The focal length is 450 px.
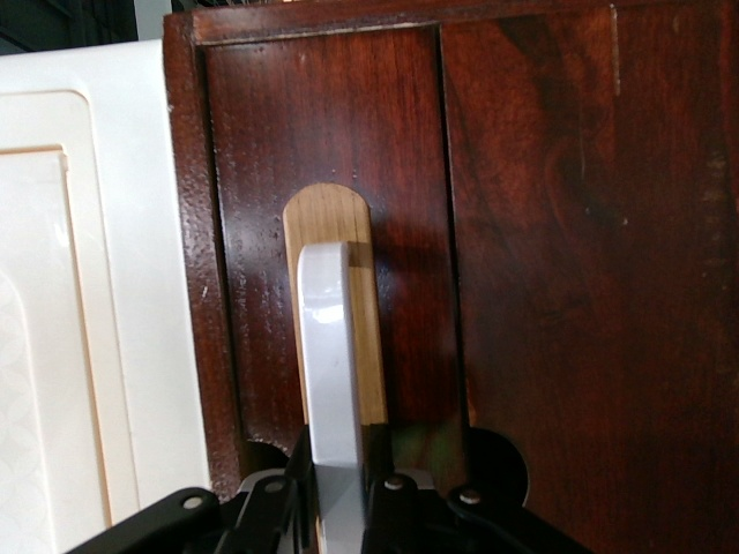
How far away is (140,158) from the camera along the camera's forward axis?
158 mm

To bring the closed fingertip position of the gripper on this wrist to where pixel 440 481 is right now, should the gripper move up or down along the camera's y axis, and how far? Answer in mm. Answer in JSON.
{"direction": "down", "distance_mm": 20}

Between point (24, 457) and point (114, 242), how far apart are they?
0.302ft

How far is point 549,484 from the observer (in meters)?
0.16

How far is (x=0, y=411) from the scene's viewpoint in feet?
0.56

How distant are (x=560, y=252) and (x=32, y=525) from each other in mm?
224

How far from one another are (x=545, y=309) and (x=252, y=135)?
118 mm

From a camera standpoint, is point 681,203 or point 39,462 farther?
point 39,462

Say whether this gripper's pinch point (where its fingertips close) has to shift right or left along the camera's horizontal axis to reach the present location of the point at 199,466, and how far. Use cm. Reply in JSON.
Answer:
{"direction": "left", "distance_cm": 5.3}

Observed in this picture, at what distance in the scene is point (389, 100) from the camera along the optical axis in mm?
152

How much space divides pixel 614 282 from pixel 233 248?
133mm

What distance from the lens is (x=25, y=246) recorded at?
0.535ft

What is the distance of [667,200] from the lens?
150mm

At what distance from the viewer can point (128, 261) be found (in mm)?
162

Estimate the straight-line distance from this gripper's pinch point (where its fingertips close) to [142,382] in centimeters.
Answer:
7.5

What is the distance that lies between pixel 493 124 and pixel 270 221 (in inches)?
3.28

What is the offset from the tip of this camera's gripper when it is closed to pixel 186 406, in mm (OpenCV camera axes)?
(-57, -6, 3)

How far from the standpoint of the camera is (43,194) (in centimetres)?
16.1

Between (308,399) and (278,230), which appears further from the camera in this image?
(278,230)

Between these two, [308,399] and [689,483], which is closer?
[308,399]

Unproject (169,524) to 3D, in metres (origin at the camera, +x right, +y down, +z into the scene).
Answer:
(-0.045, 0.053, 0.098)

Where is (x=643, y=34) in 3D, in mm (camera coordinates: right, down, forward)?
(88, -82, 146)

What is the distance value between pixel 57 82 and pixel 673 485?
26.1 centimetres

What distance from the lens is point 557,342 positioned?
0.511ft

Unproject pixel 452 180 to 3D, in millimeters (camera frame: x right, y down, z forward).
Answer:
(27, -35, 153)
